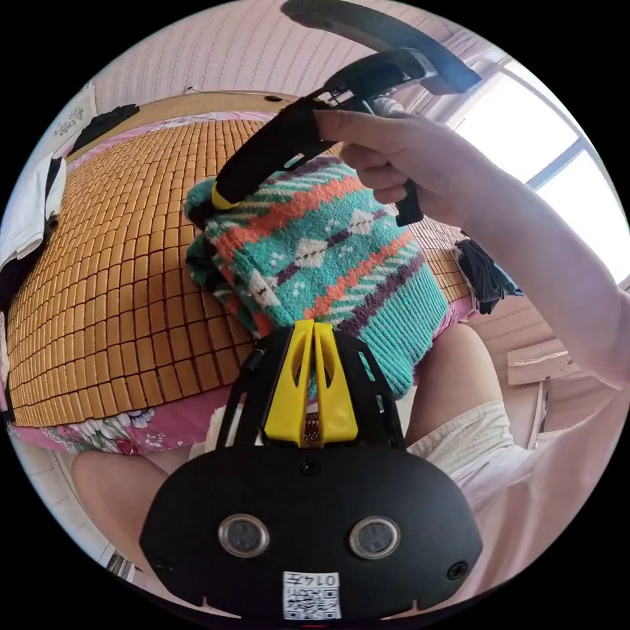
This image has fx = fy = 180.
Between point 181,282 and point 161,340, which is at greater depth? point 181,282
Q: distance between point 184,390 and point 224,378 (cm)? 4.6 cm
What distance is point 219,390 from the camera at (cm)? 16.4 cm
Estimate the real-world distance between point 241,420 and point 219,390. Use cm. 12.7 cm
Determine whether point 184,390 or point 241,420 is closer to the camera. point 241,420
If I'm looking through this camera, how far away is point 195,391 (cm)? 15.4 cm
